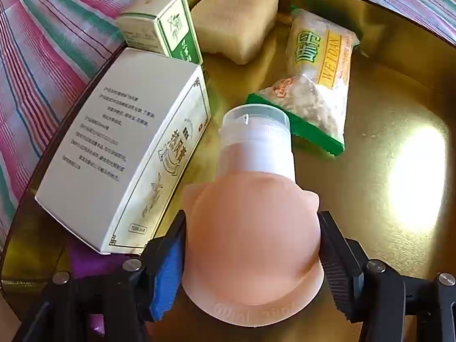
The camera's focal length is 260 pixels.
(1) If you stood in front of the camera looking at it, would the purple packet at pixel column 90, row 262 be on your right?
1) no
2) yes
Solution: 2
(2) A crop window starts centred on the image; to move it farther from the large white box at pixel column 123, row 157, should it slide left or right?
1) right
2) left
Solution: 1
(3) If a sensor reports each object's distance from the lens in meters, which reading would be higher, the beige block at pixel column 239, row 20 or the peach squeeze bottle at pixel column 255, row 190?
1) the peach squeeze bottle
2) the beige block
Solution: 2
